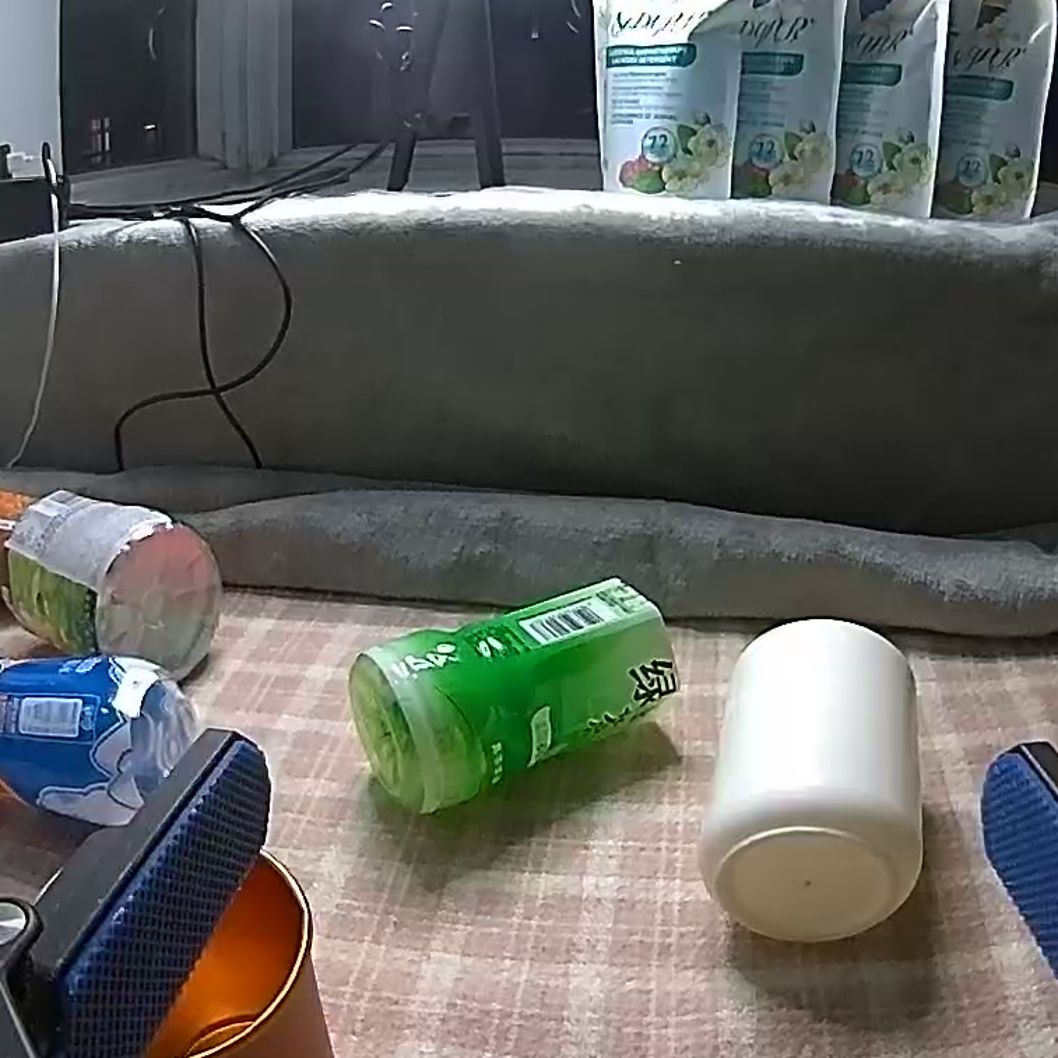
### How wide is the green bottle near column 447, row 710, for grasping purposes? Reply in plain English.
To fit around the green bottle near column 447, row 710, the fingers should spread 5.6 centimetres.

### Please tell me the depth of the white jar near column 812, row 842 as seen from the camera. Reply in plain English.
Along the camera's viewing axis, the white jar near column 812, row 842 is 22.8 centimetres out.

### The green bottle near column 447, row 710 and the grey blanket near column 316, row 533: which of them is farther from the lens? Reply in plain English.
Between the grey blanket near column 316, row 533 and the green bottle near column 447, row 710, the one that lies farther from the camera is the grey blanket.

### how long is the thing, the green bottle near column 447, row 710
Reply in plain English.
Lengthwise, the green bottle near column 447, row 710 comes in at around 12.7 centimetres.

